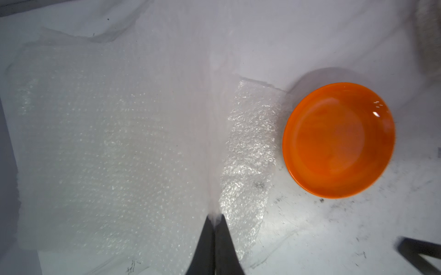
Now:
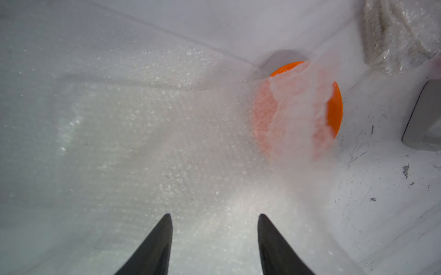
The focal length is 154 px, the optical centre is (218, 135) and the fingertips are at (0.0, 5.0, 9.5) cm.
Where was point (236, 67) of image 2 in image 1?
[260, 94]
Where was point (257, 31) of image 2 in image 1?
[284, 55]
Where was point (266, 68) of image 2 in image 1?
[294, 92]
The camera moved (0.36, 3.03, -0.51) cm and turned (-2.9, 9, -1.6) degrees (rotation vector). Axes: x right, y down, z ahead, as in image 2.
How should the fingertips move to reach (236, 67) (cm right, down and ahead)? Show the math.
Match in image 1: (260, 94)
Lens distortion: small, but non-square pixels can throw off triangulation
Estimated depth ≈ 24.3 cm
Right of the camera ≈ 2.8 cm
Down from the camera ≈ -10.1 cm
From the fingertips = (right, down, depth) - fingertips = (2.8, -10.1, 24.3) - (0.0, 5.0, 9.5) = (2.8, -15.1, 14.8) cm
Between the fingers? no
